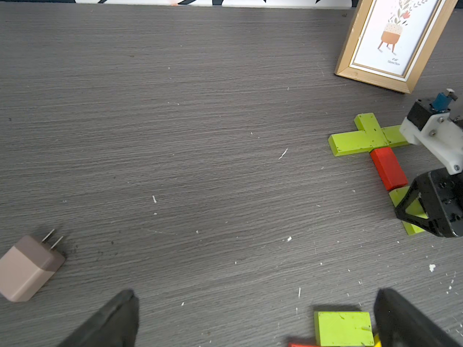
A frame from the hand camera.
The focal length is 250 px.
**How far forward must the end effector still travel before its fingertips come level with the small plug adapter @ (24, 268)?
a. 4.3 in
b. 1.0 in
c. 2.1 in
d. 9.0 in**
a

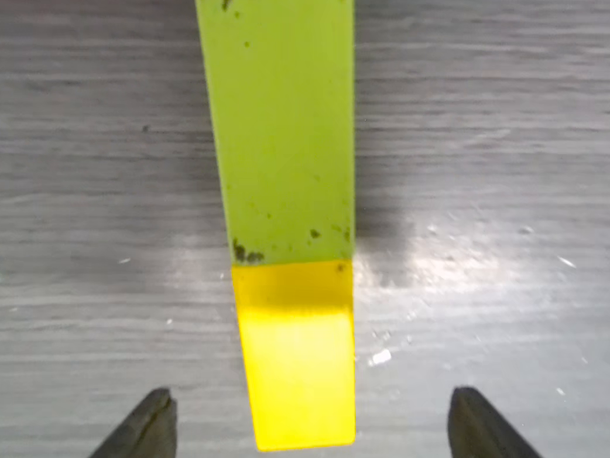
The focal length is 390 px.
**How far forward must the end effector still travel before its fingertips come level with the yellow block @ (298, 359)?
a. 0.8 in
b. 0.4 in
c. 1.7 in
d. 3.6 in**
b

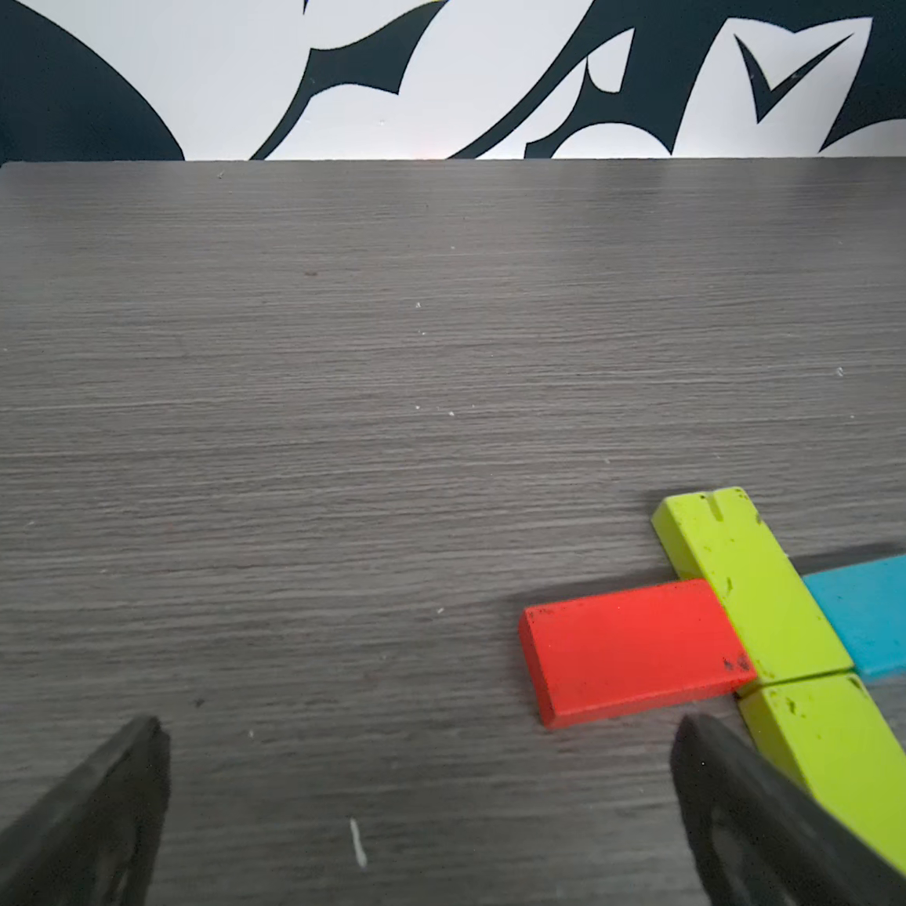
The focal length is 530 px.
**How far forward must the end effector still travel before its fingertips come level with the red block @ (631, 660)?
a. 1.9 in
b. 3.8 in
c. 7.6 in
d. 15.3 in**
a

